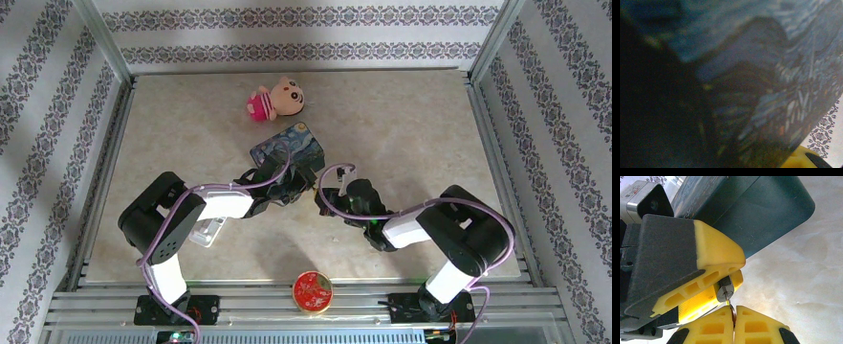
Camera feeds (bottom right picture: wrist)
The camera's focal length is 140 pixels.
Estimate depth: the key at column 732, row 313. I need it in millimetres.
That's 79 millimetres.
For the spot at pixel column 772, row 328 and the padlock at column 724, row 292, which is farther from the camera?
The farther one is the padlock at column 724, row 292.
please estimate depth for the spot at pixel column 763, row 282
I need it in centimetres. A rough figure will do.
About 14 centimetres.
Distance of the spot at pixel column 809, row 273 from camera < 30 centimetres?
Yes.
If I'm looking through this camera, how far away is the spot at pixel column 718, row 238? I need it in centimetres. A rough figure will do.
9 centimetres, roughly.
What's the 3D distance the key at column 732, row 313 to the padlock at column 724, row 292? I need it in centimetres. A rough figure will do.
It comes to 3 centimetres.
